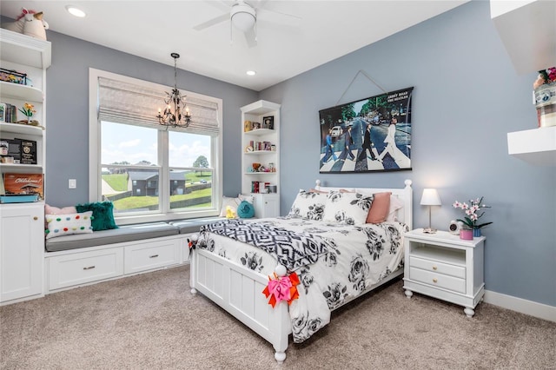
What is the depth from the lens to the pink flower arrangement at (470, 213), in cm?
251.4
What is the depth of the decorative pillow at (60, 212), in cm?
300.0
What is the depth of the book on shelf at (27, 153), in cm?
283.2
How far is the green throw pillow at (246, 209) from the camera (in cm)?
426.2
